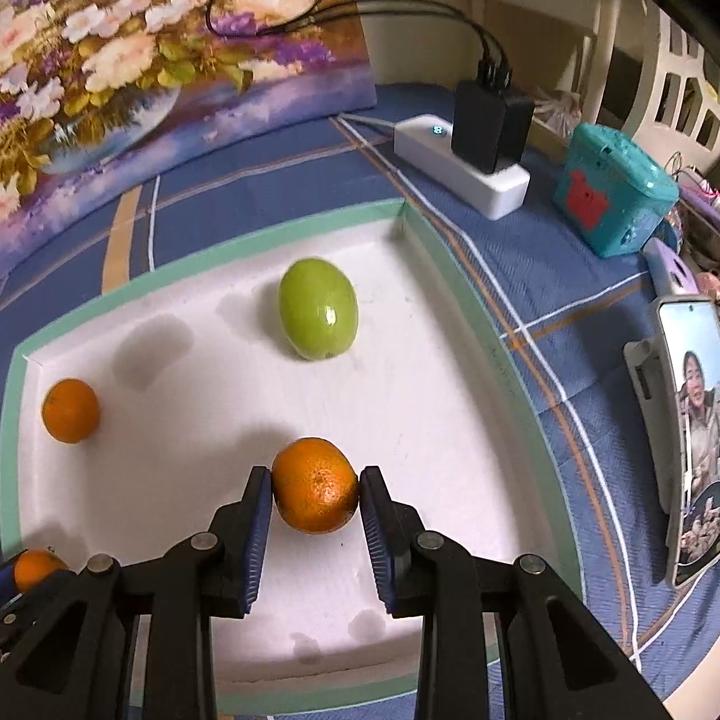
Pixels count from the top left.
If the photo is rotated 90 degrees clockwise, which ends up farther left: the power strip or the green fruit located at (318,301)?

the green fruit

Viewed upside down, would the power strip look higher in the photo than the green fruit located at (318,301)?

no

